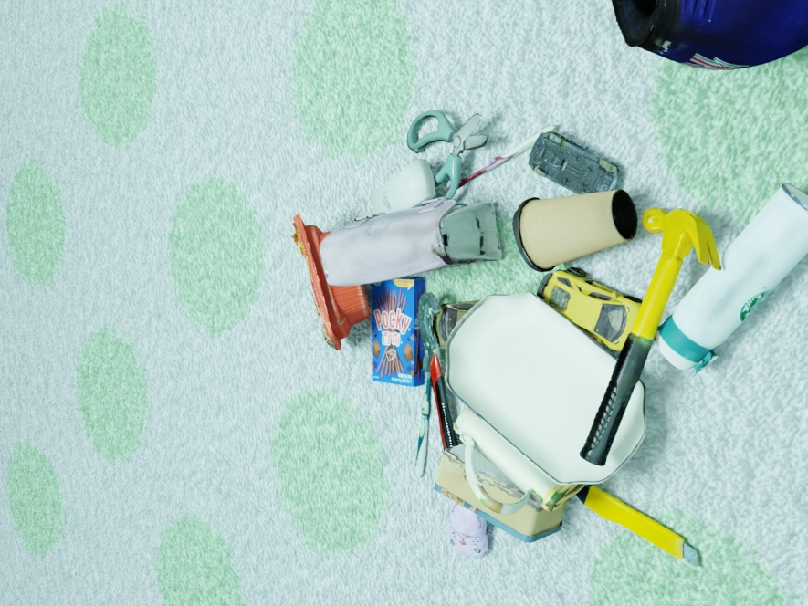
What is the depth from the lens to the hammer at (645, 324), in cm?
93.2
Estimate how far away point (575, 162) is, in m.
1.005
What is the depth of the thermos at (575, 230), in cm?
99.5
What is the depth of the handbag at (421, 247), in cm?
110.6
